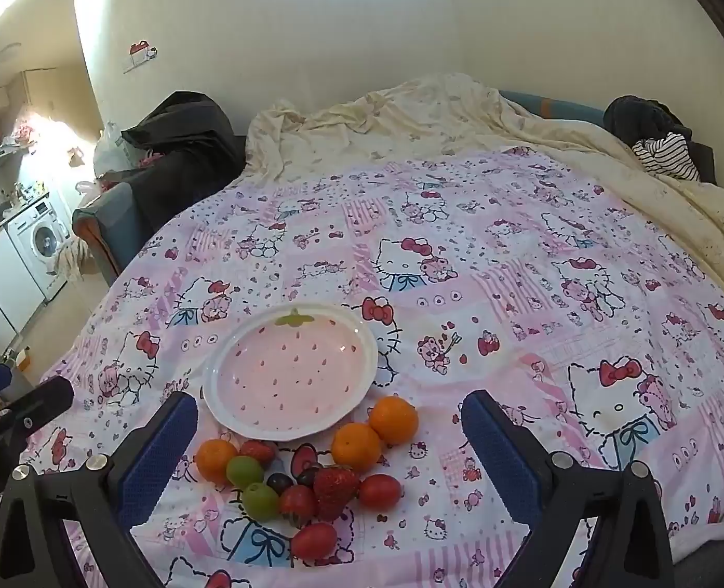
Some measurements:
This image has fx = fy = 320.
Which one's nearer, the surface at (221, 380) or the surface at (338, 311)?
surface at (221, 380)

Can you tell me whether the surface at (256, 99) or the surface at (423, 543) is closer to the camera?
surface at (423, 543)

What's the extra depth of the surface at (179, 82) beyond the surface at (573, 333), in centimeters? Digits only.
85.4

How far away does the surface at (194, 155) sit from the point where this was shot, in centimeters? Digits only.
101.8

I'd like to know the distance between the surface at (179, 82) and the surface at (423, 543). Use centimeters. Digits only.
185.4

